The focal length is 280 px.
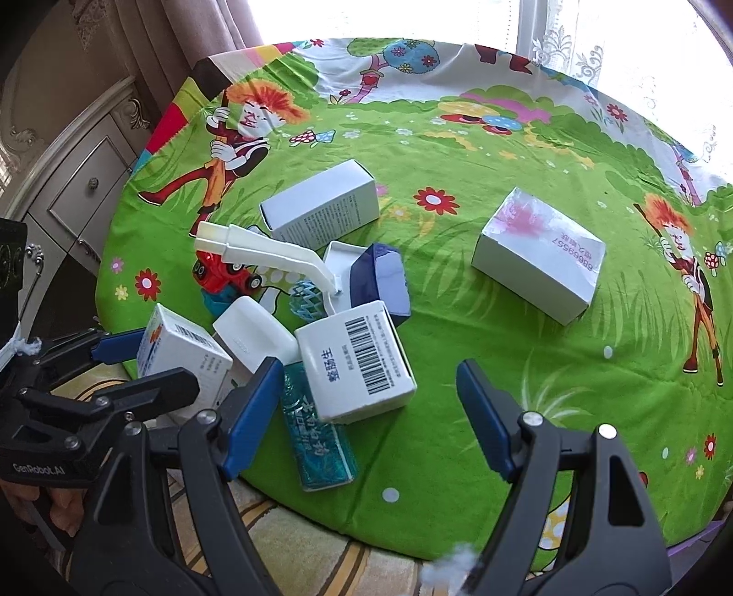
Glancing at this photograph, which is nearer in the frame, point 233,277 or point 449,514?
point 449,514

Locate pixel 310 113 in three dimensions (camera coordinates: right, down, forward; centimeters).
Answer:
(-8.9, -25.1, 35.4)

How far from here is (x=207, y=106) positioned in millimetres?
271

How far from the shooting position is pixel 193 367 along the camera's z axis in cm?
10.7

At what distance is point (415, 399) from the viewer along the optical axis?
158mm

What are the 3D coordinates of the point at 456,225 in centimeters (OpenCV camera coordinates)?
(6.9, -4.8, 21.8)

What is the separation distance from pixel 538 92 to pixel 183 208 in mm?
546

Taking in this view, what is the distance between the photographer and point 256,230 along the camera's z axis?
0.23 metres

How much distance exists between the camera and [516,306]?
17.7cm

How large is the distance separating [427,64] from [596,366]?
19.43 inches

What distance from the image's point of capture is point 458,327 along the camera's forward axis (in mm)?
176

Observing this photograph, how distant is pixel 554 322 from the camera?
0.17m

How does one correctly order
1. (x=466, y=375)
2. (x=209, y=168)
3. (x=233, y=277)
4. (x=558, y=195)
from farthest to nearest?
1. (x=209, y=168)
2. (x=558, y=195)
3. (x=233, y=277)
4. (x=466, y=375)

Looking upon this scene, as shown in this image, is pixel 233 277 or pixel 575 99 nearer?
pixel 233 277

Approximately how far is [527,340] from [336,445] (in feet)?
0.44

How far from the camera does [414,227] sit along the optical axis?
0.22 metres

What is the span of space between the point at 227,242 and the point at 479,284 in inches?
6.34

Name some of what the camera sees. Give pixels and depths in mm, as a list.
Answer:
- cartoon cloth (504, 321): 174 mm
- barcode box (358, 366): 102 mm
- teal packet (318, 440): 123 mm
